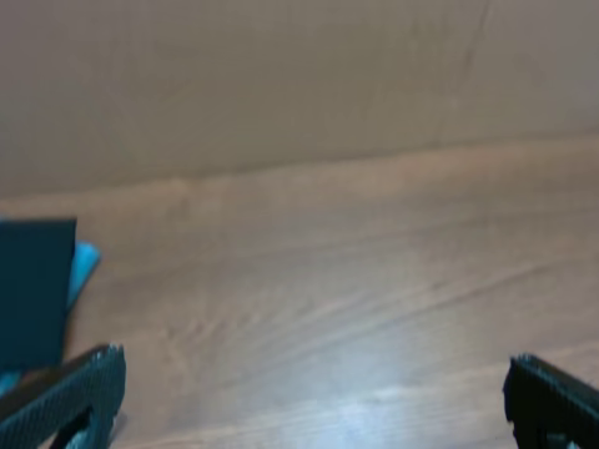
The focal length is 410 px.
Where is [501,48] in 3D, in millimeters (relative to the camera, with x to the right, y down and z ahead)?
(294, -258, 574)

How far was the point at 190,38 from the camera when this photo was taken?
0.484m

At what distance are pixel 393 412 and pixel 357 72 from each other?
1.454 ft

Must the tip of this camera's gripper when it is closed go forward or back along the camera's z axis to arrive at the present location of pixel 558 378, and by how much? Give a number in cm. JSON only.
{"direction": "back", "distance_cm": 2.0}

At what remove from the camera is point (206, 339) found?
0.509m

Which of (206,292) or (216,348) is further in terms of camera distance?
(206,292)

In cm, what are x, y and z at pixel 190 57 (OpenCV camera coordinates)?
(-13.4, -20.5, 50.4)

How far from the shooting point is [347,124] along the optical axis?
638mm

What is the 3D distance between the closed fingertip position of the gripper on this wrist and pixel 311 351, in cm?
42.7

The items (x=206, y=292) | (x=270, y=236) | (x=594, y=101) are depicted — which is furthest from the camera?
(x=594, y=101)

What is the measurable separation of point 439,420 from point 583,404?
1.485ft

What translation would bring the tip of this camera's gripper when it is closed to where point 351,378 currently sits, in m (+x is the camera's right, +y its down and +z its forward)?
(0.059, 0.152, 0.390)

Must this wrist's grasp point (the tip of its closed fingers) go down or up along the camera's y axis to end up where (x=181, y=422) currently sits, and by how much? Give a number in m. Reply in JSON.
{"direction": "down", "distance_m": 0.187}

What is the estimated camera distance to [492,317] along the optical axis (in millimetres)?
533

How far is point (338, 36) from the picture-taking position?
1.696 ft

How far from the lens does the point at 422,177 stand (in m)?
0.672

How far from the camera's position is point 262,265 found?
572mm

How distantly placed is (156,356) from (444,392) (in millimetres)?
351

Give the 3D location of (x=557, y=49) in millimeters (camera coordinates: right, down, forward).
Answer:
(393, -267, 594)

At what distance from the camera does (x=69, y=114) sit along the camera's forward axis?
0.537 m

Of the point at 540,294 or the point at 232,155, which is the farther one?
the point at 232,155

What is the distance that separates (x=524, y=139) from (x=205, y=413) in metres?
0.701

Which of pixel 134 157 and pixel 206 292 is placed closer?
pixel 206 292

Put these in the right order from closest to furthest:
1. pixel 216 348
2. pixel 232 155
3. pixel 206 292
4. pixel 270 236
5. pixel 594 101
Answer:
pixel 216 348
pixel 206 292
pixel 270 236
pixel 232 155
pixel 594 101

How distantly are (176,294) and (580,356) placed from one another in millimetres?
534

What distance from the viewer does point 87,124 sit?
1.818 ft

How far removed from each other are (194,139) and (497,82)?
1.570 ft
